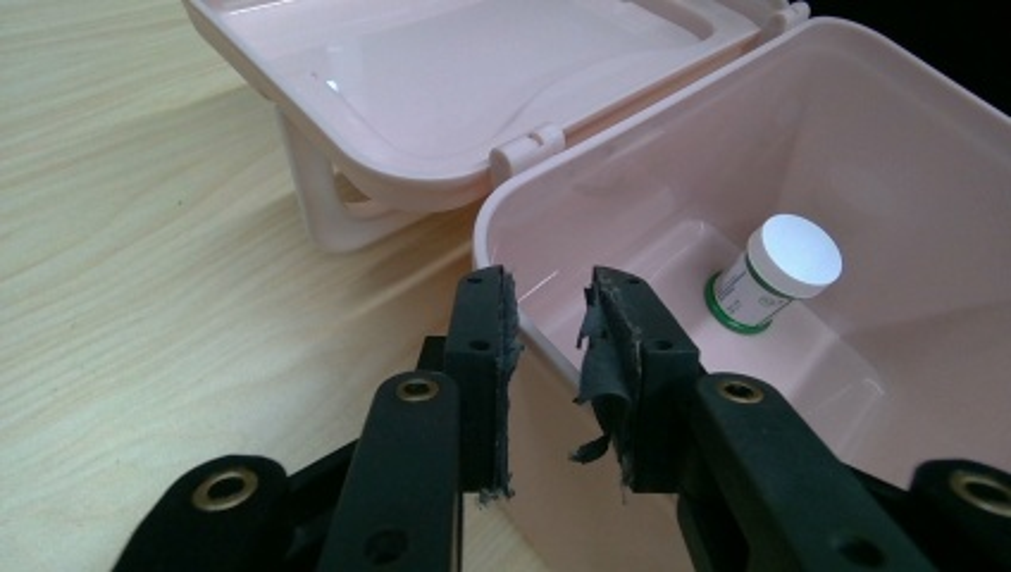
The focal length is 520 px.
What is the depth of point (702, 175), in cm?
26.1
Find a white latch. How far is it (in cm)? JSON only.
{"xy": [532, 148], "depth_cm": 13.0}
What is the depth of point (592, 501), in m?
0.13
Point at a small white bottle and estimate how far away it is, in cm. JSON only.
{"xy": [788, 268], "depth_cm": 22.9}
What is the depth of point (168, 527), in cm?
5.4
